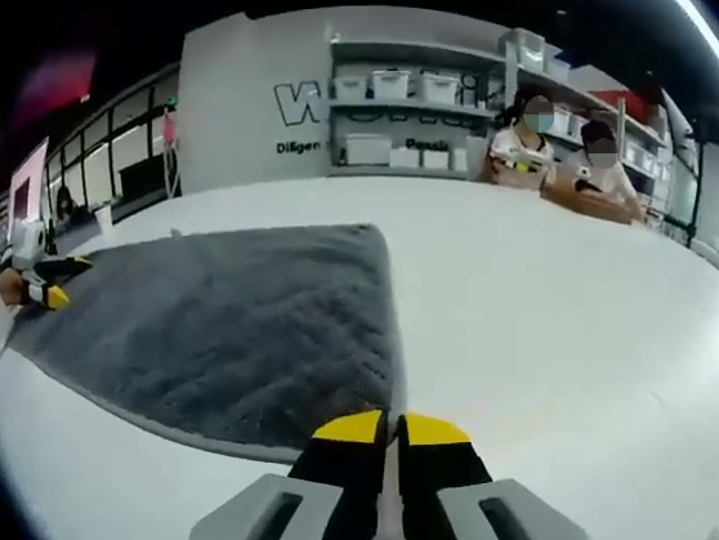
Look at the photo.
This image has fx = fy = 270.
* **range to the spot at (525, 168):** 1011 mm
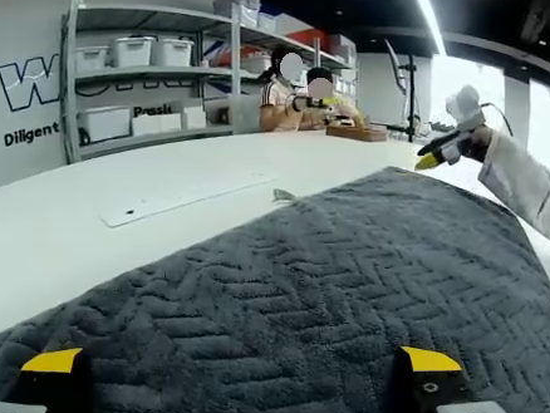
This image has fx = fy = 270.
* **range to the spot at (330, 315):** 134 mm
